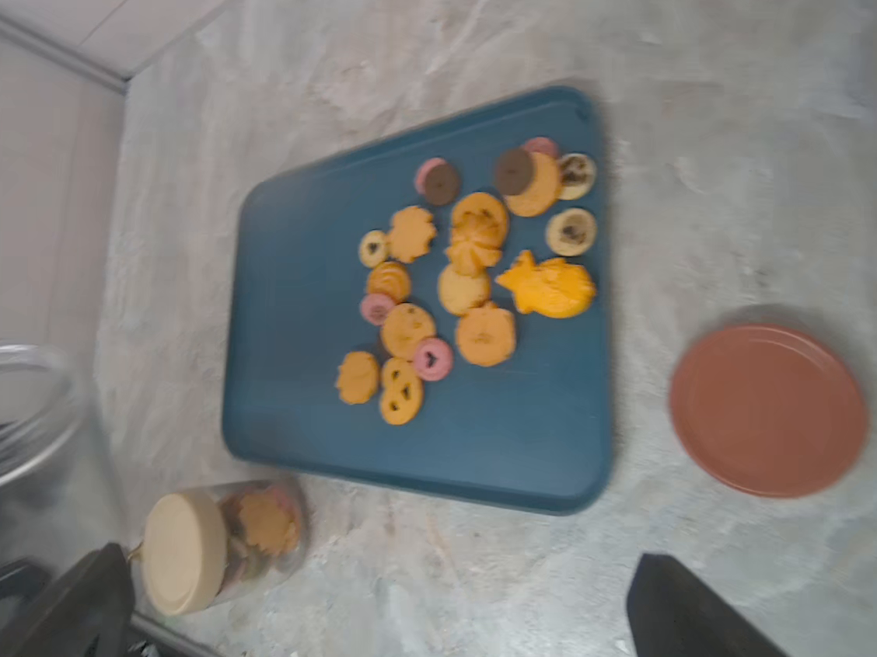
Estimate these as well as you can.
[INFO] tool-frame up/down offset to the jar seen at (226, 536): Down by 25.6cm
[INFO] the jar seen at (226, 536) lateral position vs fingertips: Left by 11.7cm
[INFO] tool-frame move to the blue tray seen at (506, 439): Right by 8.7cm / down by 16.7cm / forward by 21.6cm
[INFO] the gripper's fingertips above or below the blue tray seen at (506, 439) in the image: Below
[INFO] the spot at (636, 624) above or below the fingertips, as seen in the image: Below
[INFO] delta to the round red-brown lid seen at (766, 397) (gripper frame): Right by 19.9cm / down by 8.4cm / forward by 15.5cm
